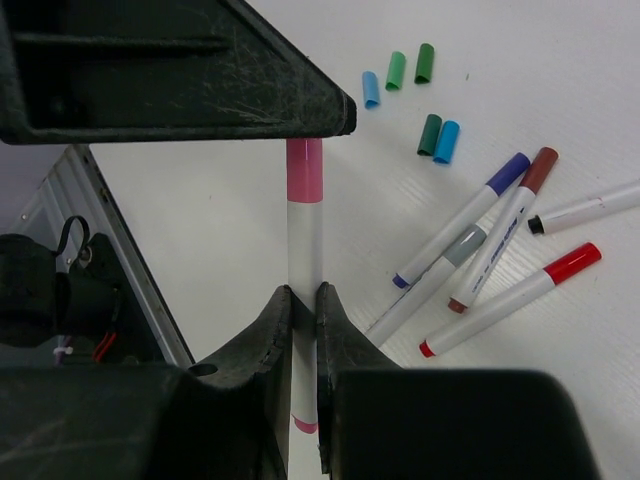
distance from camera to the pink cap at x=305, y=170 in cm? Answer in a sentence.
From the viewpoint of this photo, the pink cap at x=305, y=170 is 13.0 centimeters away.
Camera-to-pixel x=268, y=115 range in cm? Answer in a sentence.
Pixel x=268, y=115 is at a depth of 10.3 centimeters.
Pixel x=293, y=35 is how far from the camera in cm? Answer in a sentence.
The camera is separated from pixel x=293, y=35 by 40.3 centimeters.
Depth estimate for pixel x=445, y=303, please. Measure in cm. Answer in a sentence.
The distance from the camera to pixel x=445, y=303 is 26.8 centimeters.
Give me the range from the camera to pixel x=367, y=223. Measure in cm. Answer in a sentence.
Measured from the camera, pixel x=367, y=223 is 31.1 centimeters away.
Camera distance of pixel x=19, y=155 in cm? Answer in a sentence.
The image puts pixel x=19, y=155 at a depth of 54.9 centimeters.
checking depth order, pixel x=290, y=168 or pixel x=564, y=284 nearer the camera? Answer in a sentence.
The nearer to the camera, of pixel x=290, y=168 and pixel x=564, y=284, is pixel x=290, y=168.
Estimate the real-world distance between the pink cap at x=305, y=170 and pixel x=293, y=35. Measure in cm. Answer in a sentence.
The real-world distance between the pink cap at x=305, y=170 and pixel x=293, y=35 is approximately 33.4 centimeters.
